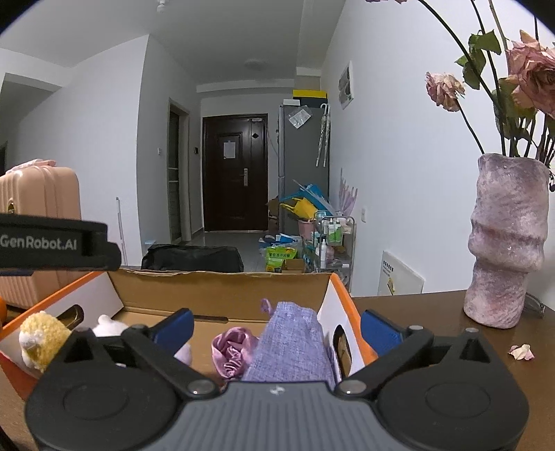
Under 1.3 m from the camera, the spot at pixel <115, 135>?
no
Between the spot at pixel <137, 339> and the spot at pixel <142, 76>, how much farther out is the latter?
roughly 1.9 m
0.6 m: is the spot at pixel <399, 228> farther than that from the camera?
yes
